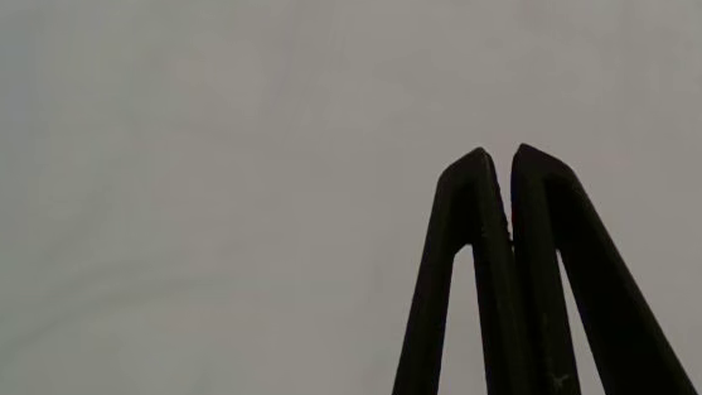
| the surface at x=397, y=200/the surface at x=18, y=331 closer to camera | The surface at x=18, y=331. |
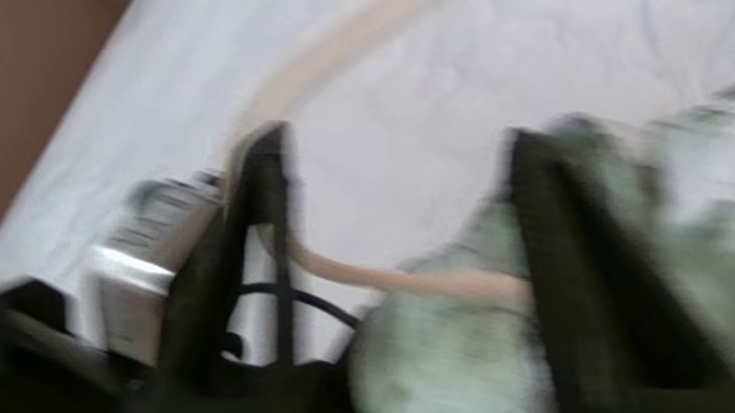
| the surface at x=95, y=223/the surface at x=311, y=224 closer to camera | The surface at x=311, y=224. |
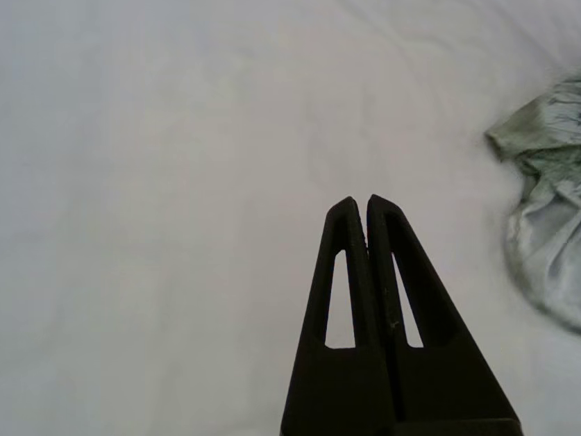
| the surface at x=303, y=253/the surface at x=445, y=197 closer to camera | The surface at x=303, y=253. |
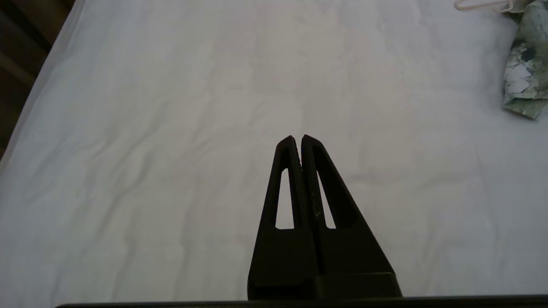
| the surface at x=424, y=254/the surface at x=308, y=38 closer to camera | The surface at x=424, y=254. |
